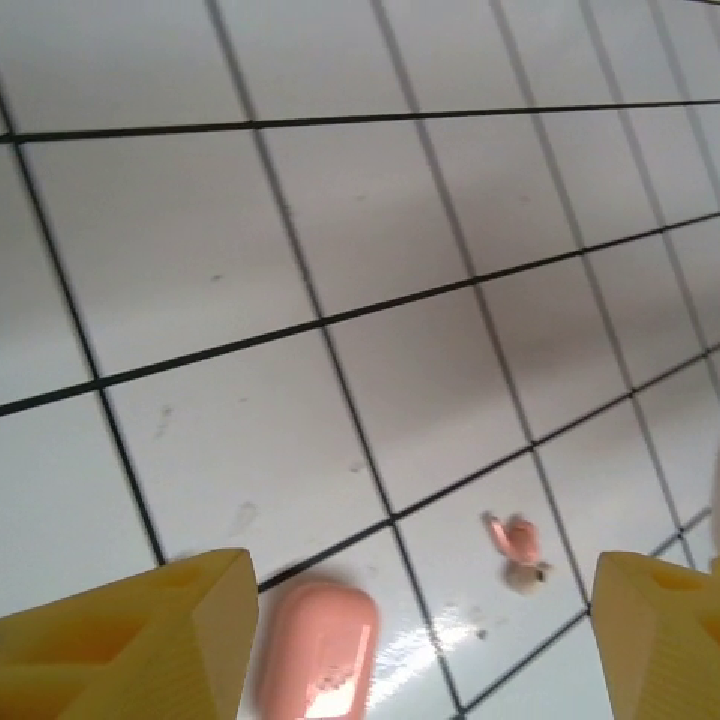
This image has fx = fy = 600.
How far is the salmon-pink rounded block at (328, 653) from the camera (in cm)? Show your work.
Real size ≈ 4.7 cm
Edge pixels: (264, 645), (376, 659)
Size in the image = √((376 − 264)² + (659 − 645)²) = 113 px
Depth = focal length × real size / size in the image = 600 × 4.7 / 113 = 25.0 cm
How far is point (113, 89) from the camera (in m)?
0.250
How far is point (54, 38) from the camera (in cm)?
24.1
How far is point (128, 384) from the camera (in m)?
0.233
